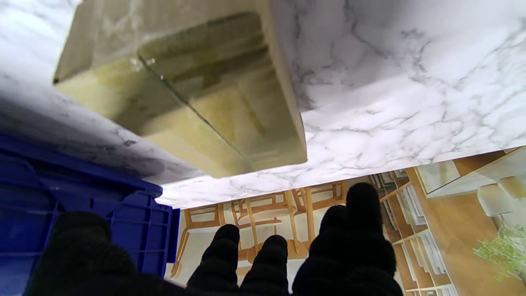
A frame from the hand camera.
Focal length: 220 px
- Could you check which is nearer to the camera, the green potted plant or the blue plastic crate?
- the blue plastic crate
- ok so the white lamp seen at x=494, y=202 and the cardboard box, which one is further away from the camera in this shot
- the white lamp
